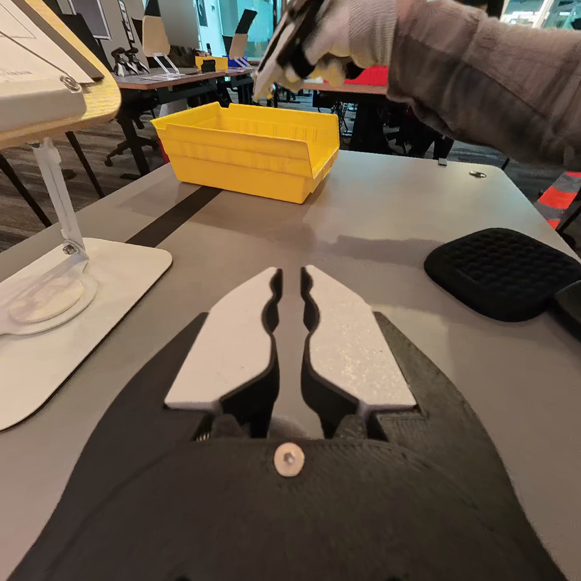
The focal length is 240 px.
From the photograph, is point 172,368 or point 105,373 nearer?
point 172,368

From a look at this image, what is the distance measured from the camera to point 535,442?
181mm

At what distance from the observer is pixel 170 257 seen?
1.043ft

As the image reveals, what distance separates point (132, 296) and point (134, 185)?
0.331 metres

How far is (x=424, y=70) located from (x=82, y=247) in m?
0.472

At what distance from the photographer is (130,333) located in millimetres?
240

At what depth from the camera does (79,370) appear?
21.3 centimetres

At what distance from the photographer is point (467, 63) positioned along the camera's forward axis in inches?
10.88

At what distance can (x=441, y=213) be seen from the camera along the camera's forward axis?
0.423 m

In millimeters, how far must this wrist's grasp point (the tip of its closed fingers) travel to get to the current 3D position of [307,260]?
187

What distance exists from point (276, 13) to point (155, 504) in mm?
5084

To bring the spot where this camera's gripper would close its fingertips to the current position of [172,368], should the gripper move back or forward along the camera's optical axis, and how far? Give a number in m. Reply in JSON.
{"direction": "back", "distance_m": 0.071}

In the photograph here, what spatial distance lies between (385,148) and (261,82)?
101.78 inches

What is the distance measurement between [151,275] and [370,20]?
15.82 inches

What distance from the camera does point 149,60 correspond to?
2.368 meters

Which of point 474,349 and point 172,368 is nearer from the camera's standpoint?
point 172,368

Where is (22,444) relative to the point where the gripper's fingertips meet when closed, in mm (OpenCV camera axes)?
(-191, 120, 31)

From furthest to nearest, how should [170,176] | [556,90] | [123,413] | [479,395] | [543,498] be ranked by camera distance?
[170,176], [556,90], [479,395], [543,498], [123,413]

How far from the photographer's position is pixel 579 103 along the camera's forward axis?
254mm

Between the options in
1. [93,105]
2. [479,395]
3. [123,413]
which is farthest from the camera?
[93,105]

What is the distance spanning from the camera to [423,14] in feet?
0.896

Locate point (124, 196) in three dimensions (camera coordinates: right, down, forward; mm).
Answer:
(-305, -172, 447)

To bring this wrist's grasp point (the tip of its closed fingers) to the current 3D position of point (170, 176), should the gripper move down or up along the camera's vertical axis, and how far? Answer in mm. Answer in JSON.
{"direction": "up", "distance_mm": 232}

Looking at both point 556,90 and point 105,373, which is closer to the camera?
point 105,373

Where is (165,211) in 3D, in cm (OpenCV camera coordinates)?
(-21.0, -13.4, 41.2)

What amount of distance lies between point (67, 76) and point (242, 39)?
3812mm

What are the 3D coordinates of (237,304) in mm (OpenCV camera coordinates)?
(-21, 6, 98)
